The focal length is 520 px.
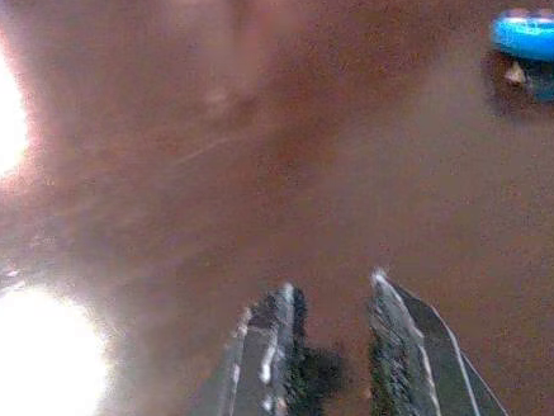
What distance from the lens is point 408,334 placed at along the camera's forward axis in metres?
0.09

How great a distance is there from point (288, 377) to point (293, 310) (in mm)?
20

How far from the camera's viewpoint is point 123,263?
0.20 meters

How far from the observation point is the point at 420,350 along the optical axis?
0.09m

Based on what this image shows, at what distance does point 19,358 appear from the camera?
0.547 ft

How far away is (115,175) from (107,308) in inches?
2.94

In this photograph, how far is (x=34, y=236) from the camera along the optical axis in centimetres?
20.5

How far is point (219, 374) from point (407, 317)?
34 mm

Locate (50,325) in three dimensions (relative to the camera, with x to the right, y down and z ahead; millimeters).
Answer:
(-79, 41, 176)

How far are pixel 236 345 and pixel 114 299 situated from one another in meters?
0.11

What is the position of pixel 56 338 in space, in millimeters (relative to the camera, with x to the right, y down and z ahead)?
(-75, 44, 173)

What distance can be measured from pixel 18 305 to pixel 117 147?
95mm

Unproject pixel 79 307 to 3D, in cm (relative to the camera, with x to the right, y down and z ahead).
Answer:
(-7.1, 3.6, 18.2)

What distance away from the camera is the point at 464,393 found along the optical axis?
0.08 m

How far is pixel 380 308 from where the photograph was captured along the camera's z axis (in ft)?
0.32

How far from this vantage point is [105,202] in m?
0.22

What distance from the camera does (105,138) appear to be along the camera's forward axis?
25.4 centimetres
